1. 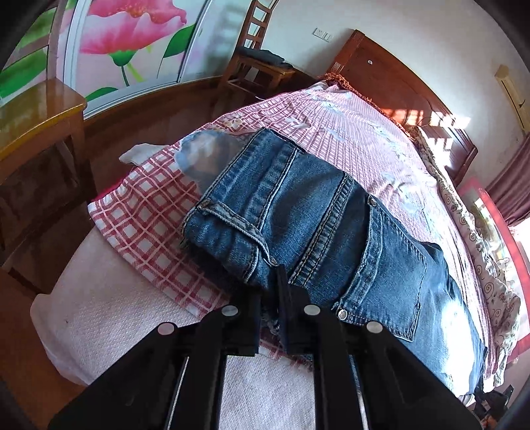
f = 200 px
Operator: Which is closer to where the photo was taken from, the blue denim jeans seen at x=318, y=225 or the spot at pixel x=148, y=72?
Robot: Between the blue denim jeans seen at x=318, y=225 and the spot at pixel x=148, y=72, the one closer to the camera is the blue denim jeans seen at x=318, y=225.
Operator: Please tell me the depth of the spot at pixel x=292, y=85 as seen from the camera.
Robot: The spot at pixel x=292, y=85 lies at roughly 1.293 m from the camera.
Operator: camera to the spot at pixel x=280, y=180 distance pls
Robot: The spot at pixel x=280, y=180 appears at a camera distance of 0.140 m.
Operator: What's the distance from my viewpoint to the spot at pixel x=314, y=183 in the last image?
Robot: The spot at pixel x=314, y=183 in the last image appears at a camera distance of 0.151 m.
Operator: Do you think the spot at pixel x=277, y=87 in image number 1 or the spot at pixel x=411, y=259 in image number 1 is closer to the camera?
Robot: Of the spot at pixel x=411, y=259 in image number 1 and the spot at pixel x=277, y=87 in image number 1, the one nearer the lens is the spot at pixel x=411, y=259 in image number 1.
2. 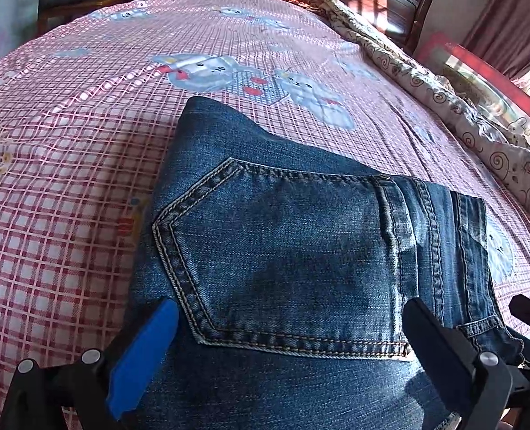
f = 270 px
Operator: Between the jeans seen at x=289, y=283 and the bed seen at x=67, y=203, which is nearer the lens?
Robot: Between the bed seen at x=67, y=203 and the jeans seen at x=289, y=283, the one closer to the camera is the jeans.
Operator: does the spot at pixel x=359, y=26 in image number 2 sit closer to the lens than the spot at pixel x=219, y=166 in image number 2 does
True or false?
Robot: false
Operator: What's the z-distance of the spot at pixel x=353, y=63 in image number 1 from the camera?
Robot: Relative to the camera, the spot at pixel x=353, y=63 in image number 1 sits at a depth of 1.229 m.
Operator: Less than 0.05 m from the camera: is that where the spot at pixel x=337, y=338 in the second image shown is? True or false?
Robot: false
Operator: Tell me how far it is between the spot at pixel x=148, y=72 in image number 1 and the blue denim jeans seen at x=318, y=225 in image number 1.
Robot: Going straight from the spot at pixel x=148, y=72 in image number 1 to the blue denim jeans seen at x=318, y=225 in image number 1 covers 1.303 m.
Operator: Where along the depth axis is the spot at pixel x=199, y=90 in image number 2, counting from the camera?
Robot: The estimated depth of the spot at pixel x=199, y=90 in image number 2 from the camera is 0.280 m.
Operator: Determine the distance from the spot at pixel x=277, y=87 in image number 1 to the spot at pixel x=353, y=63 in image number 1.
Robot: The Euclidean distance from the spot at pixel x=277, y=87 in image number 1 to the spot at pixel x=353, y=63 in image number 1 measures 0.859 m.
